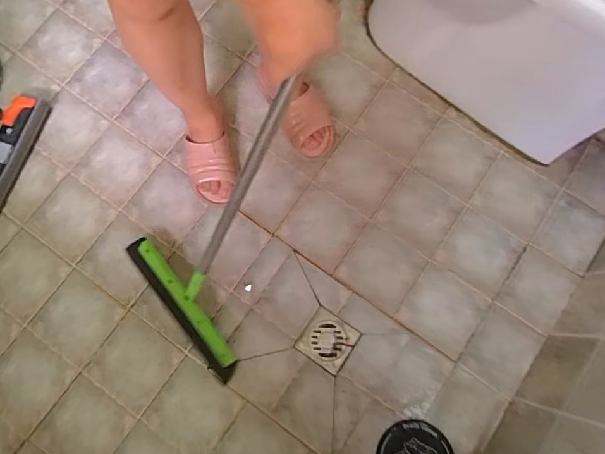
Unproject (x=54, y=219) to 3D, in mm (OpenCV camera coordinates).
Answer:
(-529, -17, 860)

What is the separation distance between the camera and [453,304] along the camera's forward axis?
878 millimetres

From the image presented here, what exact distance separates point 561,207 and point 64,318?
1.059 meters

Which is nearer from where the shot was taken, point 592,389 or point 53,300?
point 592,389

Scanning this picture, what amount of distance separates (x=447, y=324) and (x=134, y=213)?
687 mm

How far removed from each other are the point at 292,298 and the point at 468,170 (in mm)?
477

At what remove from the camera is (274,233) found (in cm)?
89.0

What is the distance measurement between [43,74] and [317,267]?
2.544 feet

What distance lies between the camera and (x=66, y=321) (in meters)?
0.817

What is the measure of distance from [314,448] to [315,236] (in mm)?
411

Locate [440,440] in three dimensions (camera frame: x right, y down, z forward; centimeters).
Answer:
(26.2, 40.7, 82.9)

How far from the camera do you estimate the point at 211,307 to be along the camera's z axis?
845 millimetres

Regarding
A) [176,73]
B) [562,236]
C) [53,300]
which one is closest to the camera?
[176,73]

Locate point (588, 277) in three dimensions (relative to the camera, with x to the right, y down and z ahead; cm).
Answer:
(56.6, 10.0, 88.8)

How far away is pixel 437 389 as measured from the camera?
33.56 inches

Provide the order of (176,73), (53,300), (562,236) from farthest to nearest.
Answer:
(562,236) > (53,300) > (176,73)

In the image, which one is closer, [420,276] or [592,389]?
[592,389]

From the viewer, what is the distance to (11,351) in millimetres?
796

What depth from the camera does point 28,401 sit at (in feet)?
2.547

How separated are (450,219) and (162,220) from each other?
61.4cm

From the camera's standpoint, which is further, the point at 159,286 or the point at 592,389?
the point at 159,286

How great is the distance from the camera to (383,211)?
3.016ft

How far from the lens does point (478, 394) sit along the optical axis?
0.845m
